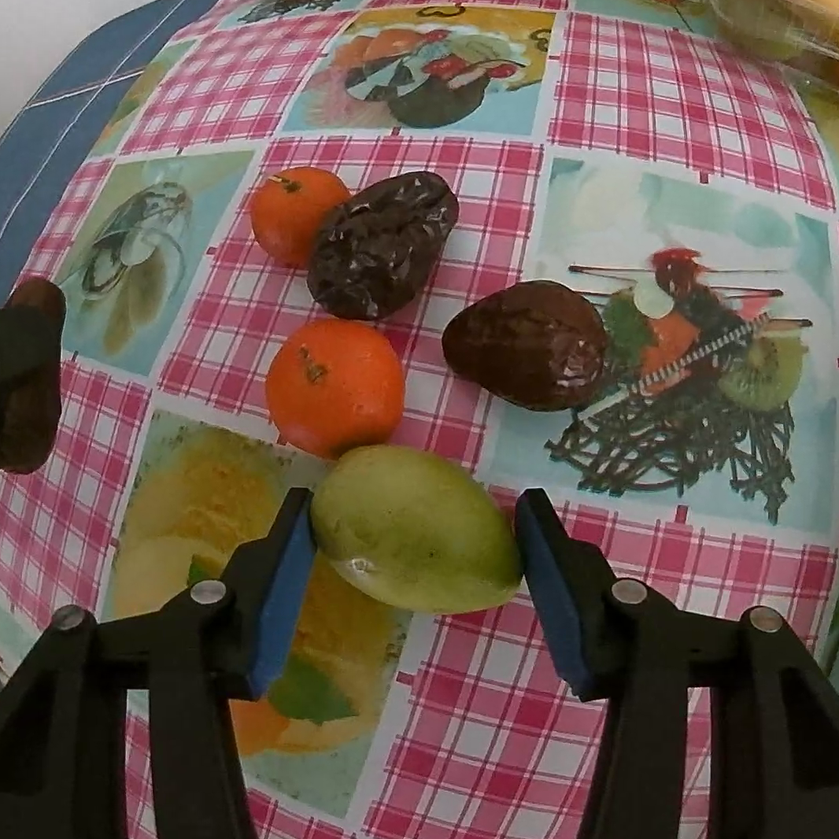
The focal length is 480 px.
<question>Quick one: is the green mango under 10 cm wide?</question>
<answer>Yes.</answer>
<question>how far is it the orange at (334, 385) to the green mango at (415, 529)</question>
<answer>4.2 cm.</answer>
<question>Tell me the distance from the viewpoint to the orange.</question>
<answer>12.0 cm.</answer>
